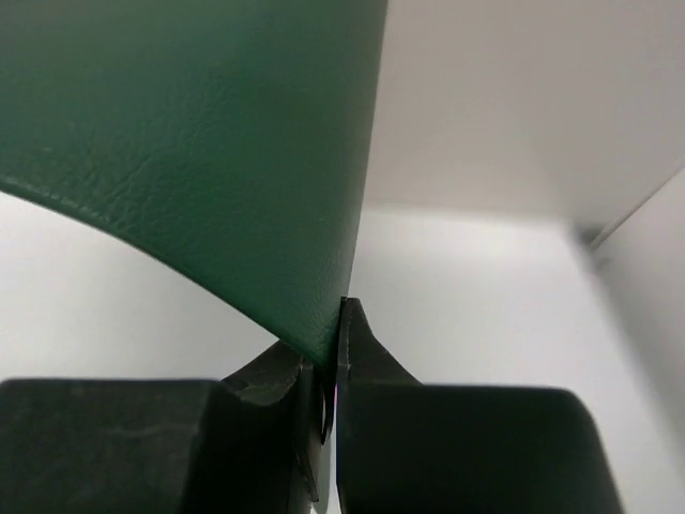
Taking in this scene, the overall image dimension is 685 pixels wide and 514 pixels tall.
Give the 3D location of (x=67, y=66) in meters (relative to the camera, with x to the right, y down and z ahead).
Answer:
(-0.061, -0.040, 0.089)

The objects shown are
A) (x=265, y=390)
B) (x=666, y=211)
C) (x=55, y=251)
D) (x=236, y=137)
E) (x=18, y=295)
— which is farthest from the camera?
(x=666, y=211)

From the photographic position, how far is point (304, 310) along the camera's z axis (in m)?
0.103

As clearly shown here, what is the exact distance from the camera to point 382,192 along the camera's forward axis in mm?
565

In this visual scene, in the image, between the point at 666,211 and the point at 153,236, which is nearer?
the point at 153,236

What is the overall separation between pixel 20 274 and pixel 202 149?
1.470 feet

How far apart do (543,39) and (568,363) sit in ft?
1.179

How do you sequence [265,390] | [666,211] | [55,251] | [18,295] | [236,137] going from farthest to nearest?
[666,211] → [55,251] → [18,295] → [236,137] → [265,390]

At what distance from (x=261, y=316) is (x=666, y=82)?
54.5cm

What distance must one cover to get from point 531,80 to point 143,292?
1.529 feet

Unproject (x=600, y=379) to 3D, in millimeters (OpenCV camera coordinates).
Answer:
(294, 149, 492)

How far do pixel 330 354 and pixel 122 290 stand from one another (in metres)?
0.409

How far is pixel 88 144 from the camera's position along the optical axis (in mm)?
83

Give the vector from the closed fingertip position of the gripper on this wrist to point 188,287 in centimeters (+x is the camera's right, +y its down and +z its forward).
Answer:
(-17.1, 1.7, 30.5)

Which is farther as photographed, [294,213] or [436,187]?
[436,187]

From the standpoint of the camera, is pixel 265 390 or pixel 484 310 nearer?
pixel 265 390

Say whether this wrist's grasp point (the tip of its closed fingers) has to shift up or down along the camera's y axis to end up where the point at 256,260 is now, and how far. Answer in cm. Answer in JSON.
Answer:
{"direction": "up", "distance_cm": 1.8}

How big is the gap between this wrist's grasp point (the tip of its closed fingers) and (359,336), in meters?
0.046

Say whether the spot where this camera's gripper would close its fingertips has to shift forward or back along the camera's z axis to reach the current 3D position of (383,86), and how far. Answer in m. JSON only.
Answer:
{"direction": "forward", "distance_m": 0.288}

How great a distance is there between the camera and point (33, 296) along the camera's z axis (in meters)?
0.413

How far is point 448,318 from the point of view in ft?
1.647

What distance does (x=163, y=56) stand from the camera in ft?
0.335

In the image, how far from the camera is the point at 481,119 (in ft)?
1.568

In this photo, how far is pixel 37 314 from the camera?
403mm

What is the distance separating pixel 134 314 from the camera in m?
0.423

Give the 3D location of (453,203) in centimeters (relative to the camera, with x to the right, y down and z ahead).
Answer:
(14.2, -7.0, 59.1)

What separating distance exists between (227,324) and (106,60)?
0.369 metres
